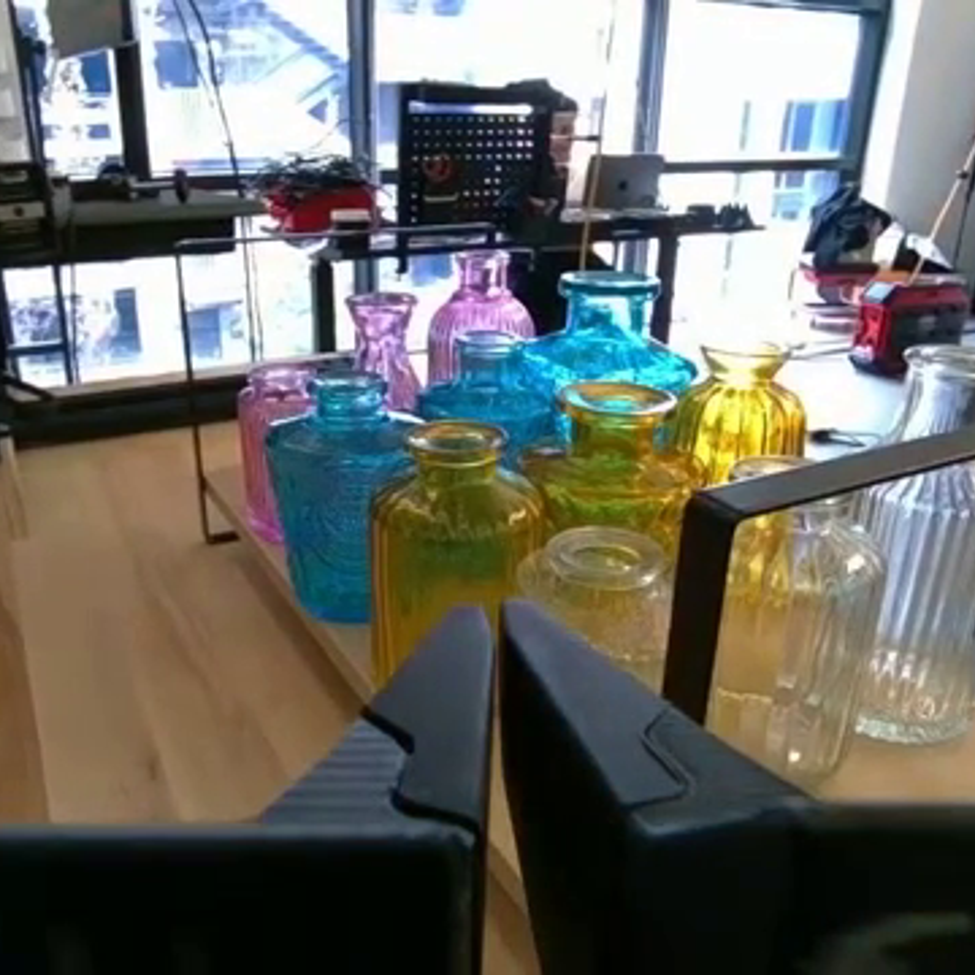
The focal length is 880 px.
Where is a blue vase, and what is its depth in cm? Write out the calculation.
Location: (334, 448)
Edge pixels: (299, 599), (361, 372)
Apparent size = √((361 − 299)² + (599 − 372)²) = 235 px
True size ≈ 10.4 cm
Distance from the camera = focal length × true size / apparent size = 880 × 10.4 / 235 = 38.9 cm
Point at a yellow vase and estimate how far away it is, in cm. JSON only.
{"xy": [738, 415], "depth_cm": 35.7}
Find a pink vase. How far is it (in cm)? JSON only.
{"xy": [480, 310], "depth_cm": 48.7}
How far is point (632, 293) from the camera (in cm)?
40.7
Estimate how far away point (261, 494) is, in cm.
45.5
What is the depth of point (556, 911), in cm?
7.6
